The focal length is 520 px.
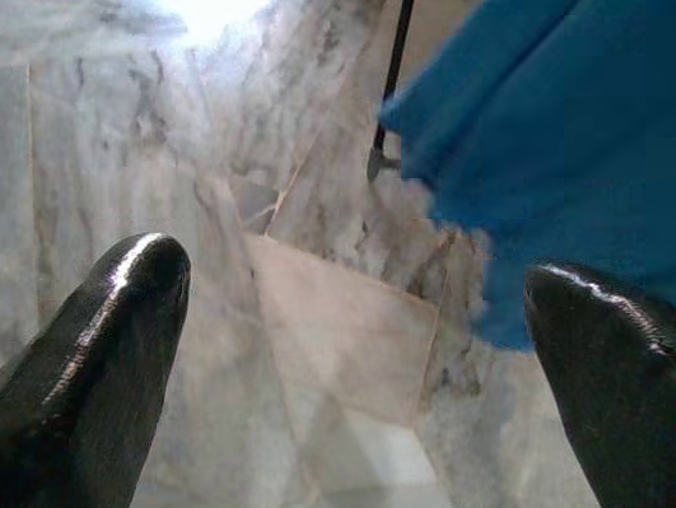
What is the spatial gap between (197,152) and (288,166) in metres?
0.163

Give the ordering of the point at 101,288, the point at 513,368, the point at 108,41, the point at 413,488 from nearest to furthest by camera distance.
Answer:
the point at 101,288 < the point at 413,488 < the point at 513,368 < the point at 108,41

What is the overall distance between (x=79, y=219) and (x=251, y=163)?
0.300 meters

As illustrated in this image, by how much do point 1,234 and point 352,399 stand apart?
1.895 ft

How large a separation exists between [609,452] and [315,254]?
78.4 cm

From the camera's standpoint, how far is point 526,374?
0.827m

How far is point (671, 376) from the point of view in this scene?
0.066 m

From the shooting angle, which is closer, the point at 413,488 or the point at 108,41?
the point at 413,488

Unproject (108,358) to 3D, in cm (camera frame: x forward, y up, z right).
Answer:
(6.4, -1.3, -2.9)

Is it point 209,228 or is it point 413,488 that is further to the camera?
point 209,228

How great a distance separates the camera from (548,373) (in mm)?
94

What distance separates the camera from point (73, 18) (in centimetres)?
100.9

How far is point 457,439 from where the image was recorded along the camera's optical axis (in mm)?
751

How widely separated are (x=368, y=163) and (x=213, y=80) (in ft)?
1.169

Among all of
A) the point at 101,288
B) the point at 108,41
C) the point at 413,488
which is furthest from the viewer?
the point at 108,41

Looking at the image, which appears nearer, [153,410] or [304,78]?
[153,410]

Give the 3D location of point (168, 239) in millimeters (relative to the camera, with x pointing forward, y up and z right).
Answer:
(95, 3, -32)

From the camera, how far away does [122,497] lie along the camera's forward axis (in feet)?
0.242

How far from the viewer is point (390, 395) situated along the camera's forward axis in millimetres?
761

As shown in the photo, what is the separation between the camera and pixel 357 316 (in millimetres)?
815

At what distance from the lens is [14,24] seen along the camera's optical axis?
96.8cm

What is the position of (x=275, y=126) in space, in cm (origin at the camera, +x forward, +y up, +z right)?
(97.6, 24.3, -11.9)

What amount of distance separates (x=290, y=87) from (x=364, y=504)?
2.518 ft
